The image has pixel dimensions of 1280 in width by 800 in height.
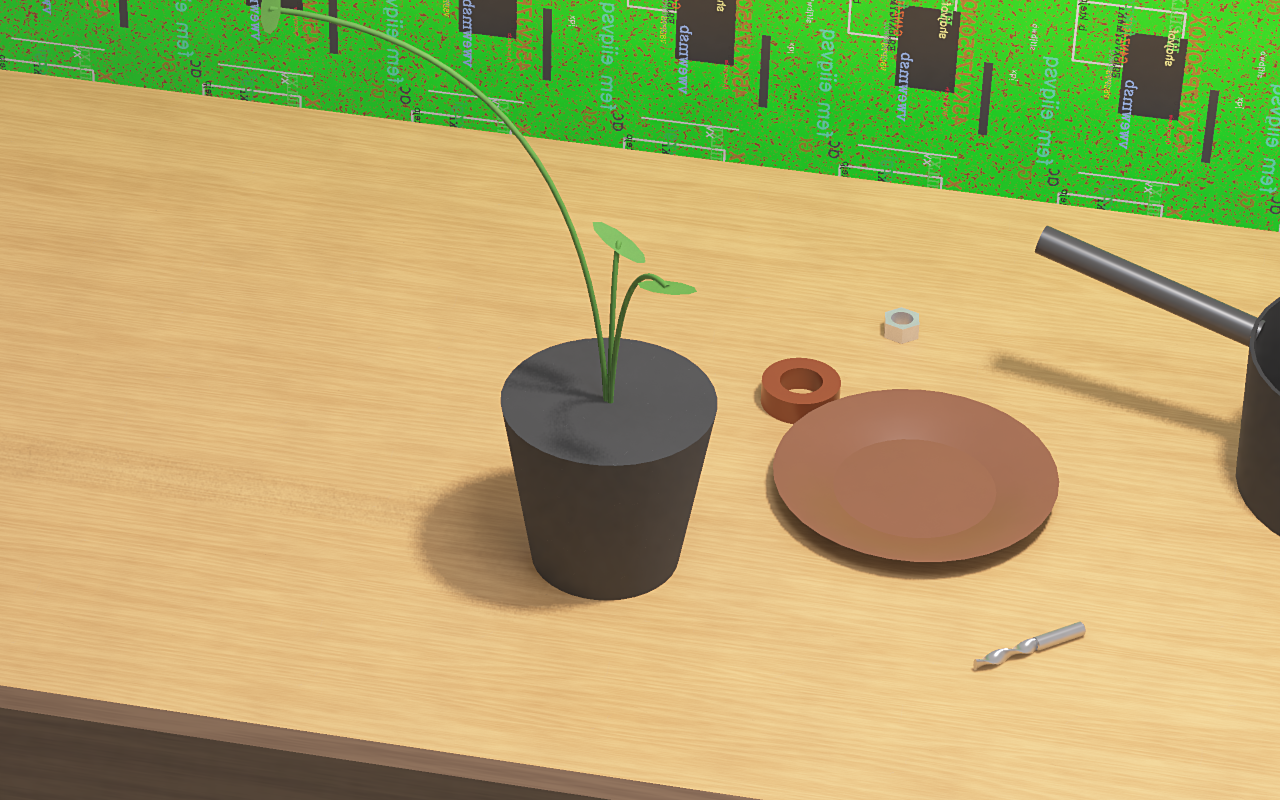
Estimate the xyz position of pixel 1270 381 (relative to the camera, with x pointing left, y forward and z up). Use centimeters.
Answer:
(-46.1, 291.6, 1.4)

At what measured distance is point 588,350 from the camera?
2.772 m

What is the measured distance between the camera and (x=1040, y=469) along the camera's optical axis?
2.871 m

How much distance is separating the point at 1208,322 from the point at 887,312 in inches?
10.92

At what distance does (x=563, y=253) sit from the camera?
3.107 meters

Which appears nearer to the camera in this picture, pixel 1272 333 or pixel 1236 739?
pixel 1236 739

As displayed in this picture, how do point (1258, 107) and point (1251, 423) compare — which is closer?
point (1251, 423)

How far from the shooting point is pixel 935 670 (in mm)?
2710

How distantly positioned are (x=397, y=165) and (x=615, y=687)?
66.6 cm

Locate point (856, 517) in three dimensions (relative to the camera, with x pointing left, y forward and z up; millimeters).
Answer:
(-154, 2838, -84)

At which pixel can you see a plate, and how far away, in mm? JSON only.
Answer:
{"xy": [916, 475], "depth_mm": 2880}

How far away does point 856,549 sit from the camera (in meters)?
2.787

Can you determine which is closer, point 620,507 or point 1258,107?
point 620,507

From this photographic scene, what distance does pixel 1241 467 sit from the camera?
286.8cm

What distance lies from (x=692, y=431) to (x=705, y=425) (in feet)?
0.037

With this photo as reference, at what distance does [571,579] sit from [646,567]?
5.3 centimetres

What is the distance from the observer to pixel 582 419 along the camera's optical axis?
8.878ft

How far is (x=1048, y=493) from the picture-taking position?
9.338 feet
